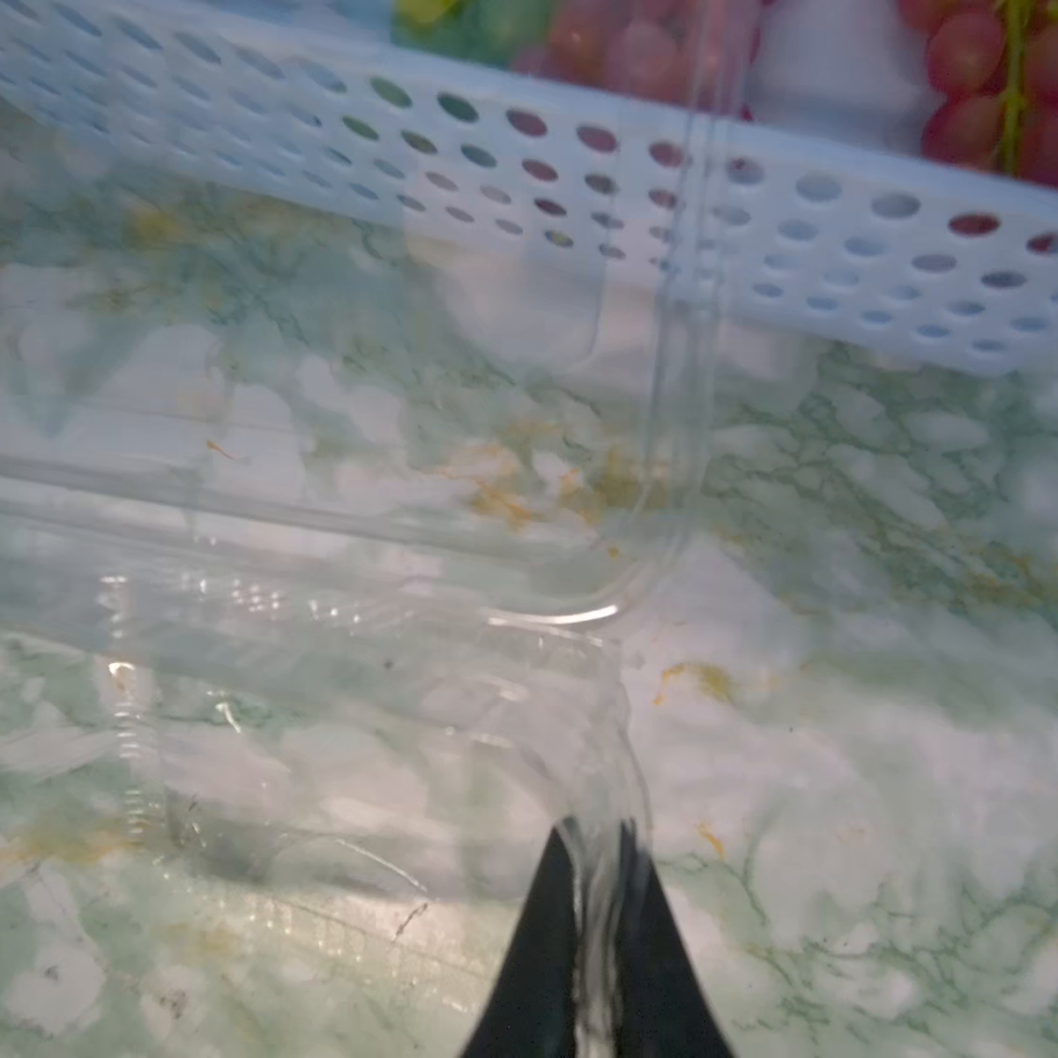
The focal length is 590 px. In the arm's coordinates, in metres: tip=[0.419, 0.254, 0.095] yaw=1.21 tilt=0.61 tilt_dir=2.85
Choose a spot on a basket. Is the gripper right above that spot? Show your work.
Basket: at (876, 248)
Spot straight below the gripper: (593, 743)
Offset right in the picture ≈ 0.061 m
Offset up in the picture ≈ 0.108 m
Picture right, in the arm's axes = (cos(yaw), sin(yaw)) = (cos(1.21), sin(1.21)) = (0.353, 0.936)
Picture up, in the arm's axes = (-sin(yaw), cos(yaw)) = (-0.936, 0.353)
Move = offset right × picture right + offset up × picture up = 0.061 × (0.353, 0.936) + 0.108 × (-0.936, 0.353) = (-0.080, 0.095) m
Goal = tip + move = (0.419, 0.254) + (-0.080, 0.095) = (0.339, 0.349) m
Length of the move = √((-0.080)² + 0.095²) = 0.124 m
Lined up (within 0.02 m)? 0.124 ≥ 0.02, so no
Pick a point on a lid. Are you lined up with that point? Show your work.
Lid: at (60, 321)
Spot straight below the gripper: (593, 743)
Offset right in the picture ≈ -0.181 m
Offset up in the picture ≈ 0.124 m
Picture right, in the arm's axes = (cos(yaw), sin(yaw)) = (cos(1.21), sin(1.21)) = (0.353, 0.936)
Picture up, in the arm's axes = (-sin(yaw), cos(yaw)) = (-0.936, 0.353)
Move = offset right × picture right + offset up × picture up = -0.181 × (0.353, 0.936) + 0.124 × (-0.936, 0.353) = (-0.180, -0.126) m
Goal = tip + move = (0.419, 0.254) + (-0.180, -0.126) = (0.239, 0.128) m
Length of the move = √((-0.180)² + (-0.126)²) = 0.220 m
Lined up (within 0.02 m)? 0.220 ≥ 0.02, so no
